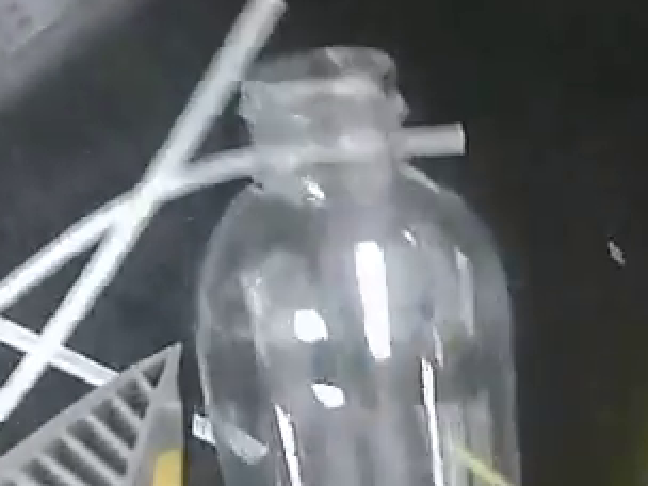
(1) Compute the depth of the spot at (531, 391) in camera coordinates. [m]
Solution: 0.182 m
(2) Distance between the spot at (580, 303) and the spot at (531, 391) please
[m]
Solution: 0.019 m
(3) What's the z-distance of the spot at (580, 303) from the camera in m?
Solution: 0.177 m
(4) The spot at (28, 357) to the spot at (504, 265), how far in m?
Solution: 0.092 m
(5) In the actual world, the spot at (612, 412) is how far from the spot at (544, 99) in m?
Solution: 0.060 m
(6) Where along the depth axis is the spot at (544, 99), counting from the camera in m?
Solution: 0.170 m
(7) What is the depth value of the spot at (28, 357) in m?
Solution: 0.186 m
